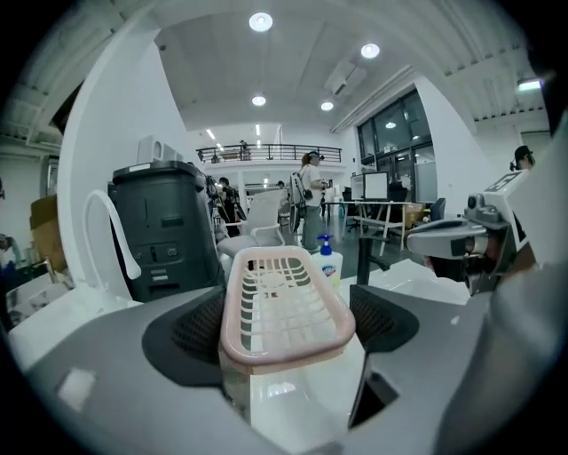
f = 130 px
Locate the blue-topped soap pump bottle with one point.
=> (330, 260)
